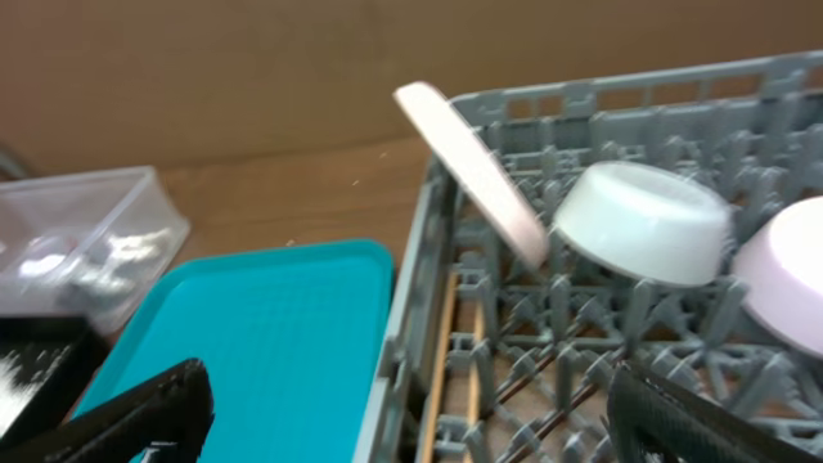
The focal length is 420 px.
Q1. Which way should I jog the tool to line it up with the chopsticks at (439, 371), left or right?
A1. right

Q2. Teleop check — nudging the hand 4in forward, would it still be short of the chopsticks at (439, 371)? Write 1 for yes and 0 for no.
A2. 1

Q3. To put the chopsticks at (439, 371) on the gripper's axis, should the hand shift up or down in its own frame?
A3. down

